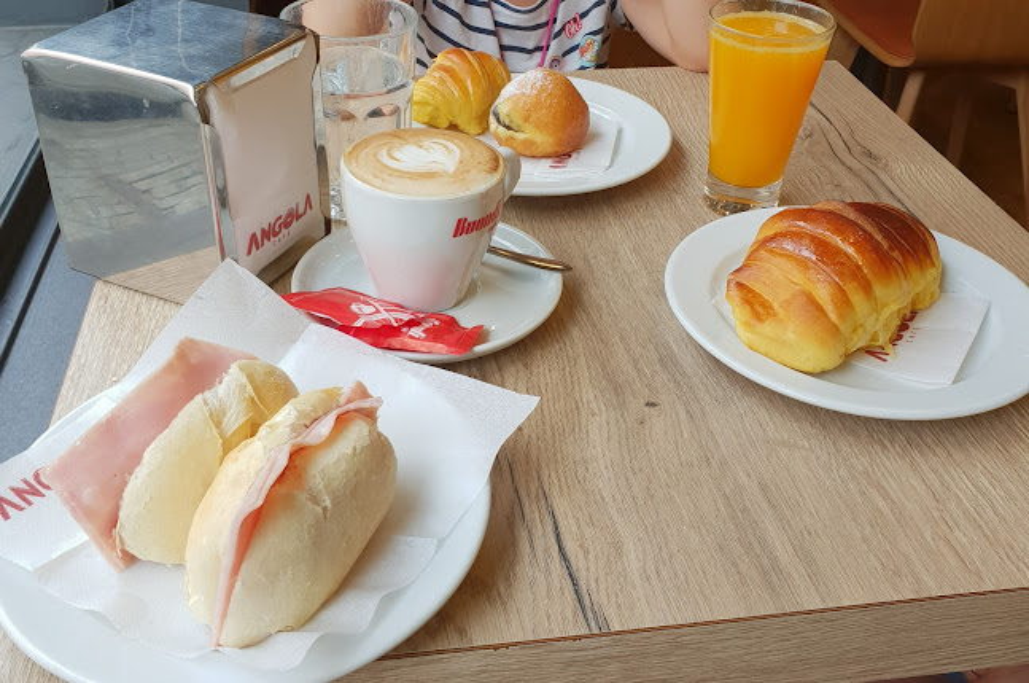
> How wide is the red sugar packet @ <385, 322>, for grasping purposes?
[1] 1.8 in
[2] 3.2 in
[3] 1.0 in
3
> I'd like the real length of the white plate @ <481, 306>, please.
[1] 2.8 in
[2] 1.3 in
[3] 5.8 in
3
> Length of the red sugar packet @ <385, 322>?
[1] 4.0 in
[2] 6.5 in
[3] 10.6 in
1
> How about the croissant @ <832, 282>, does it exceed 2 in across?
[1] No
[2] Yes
2
